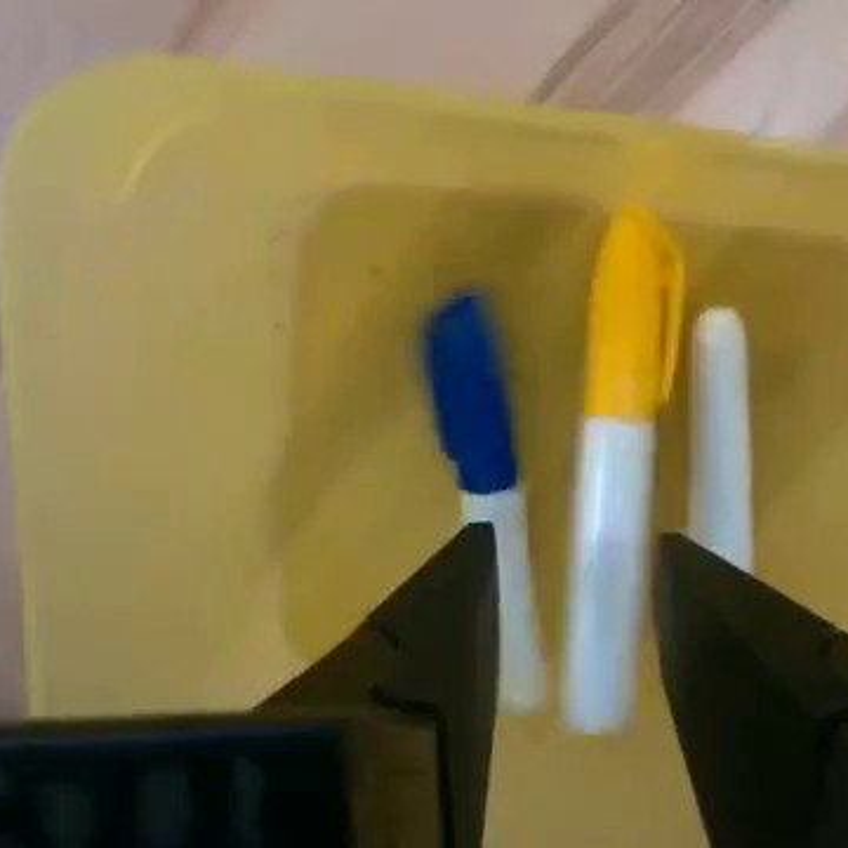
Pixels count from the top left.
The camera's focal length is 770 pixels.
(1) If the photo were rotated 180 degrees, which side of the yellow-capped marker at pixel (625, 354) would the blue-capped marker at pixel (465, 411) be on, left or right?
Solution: right
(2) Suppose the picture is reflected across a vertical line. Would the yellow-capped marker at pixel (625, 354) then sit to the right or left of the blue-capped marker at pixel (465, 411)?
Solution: left
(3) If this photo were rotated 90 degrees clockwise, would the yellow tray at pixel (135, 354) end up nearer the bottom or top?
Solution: top
